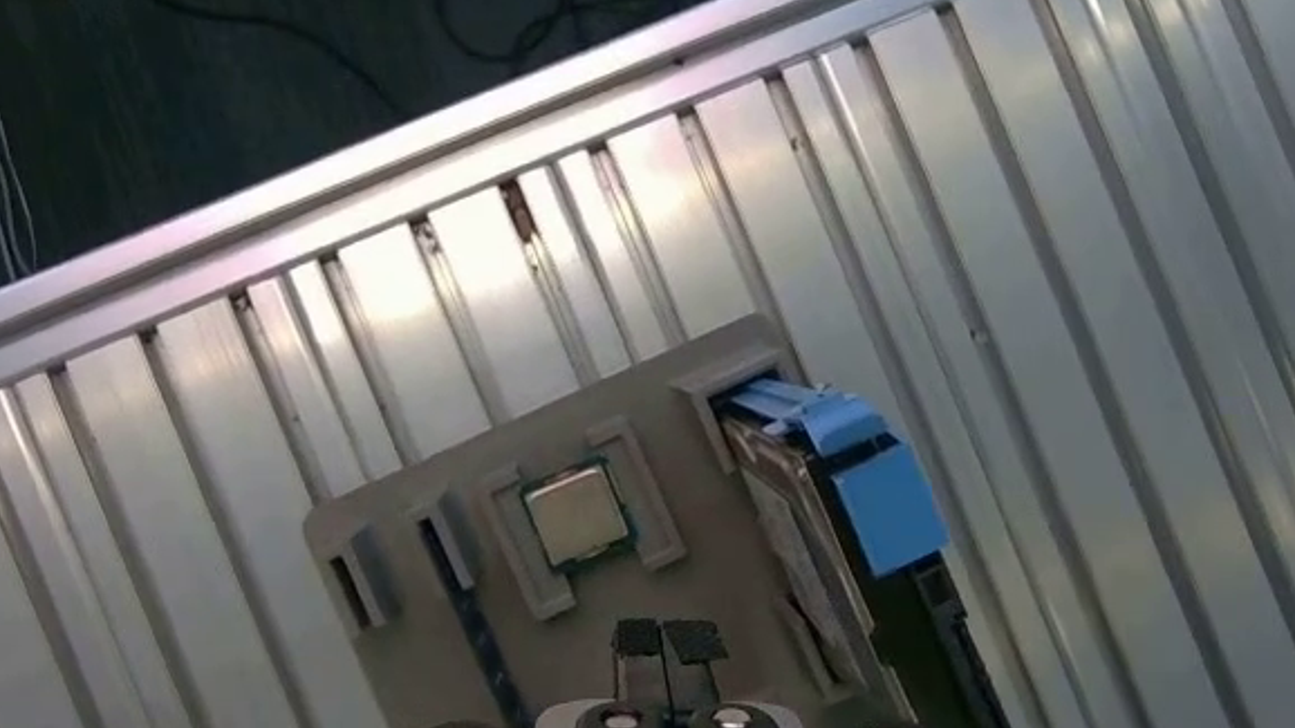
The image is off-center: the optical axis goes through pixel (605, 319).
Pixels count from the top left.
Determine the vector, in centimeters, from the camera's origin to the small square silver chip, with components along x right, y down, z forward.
(-1.1, 7.6, 34.5)

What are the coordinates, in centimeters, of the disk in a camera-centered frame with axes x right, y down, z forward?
(5.9, 4.0, 20.9)

